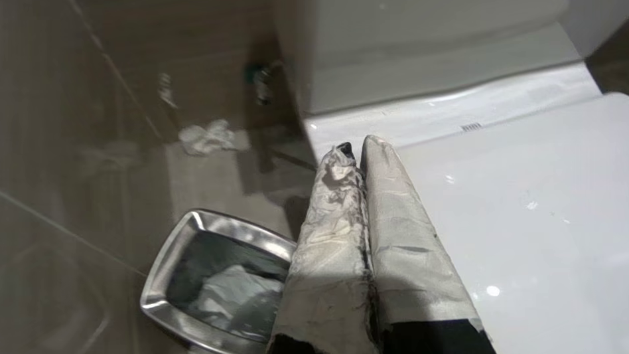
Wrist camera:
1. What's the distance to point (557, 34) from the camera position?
about 49.4 centimetres
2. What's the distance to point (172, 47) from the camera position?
about 71.2 centimetres
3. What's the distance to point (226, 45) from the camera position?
about 74.4 centimetres
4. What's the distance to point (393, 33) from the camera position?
about 41.7 centimetres
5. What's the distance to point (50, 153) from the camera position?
about 43.3 centimetres
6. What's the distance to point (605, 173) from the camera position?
about 48.1 centimetres
